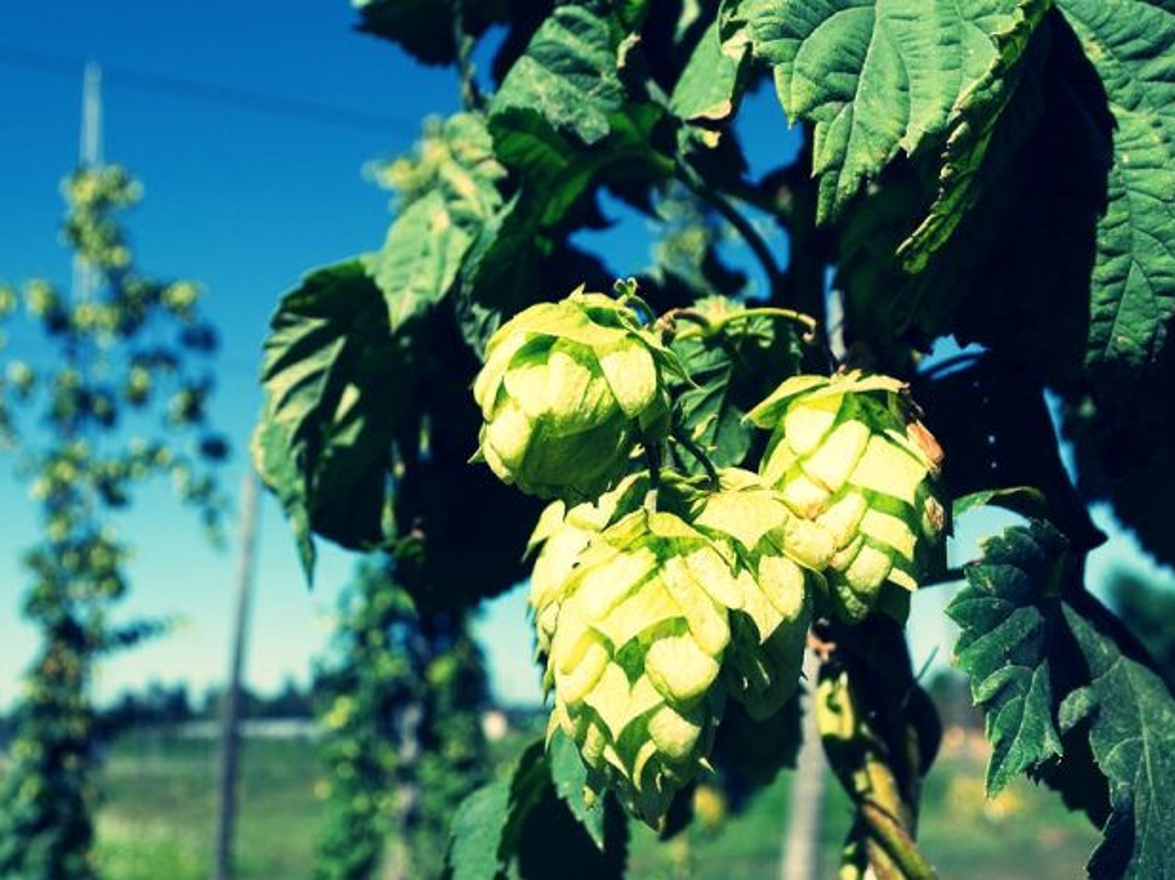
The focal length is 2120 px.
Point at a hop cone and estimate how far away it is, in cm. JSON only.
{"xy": [664, 630], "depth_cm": 33.9}
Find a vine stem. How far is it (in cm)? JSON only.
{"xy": [744, 316], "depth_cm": 42.3}
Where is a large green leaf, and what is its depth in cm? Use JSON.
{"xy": [331, 405], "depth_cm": 51.1}
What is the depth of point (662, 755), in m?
0.342
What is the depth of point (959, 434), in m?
0.448
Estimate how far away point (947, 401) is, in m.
0.450
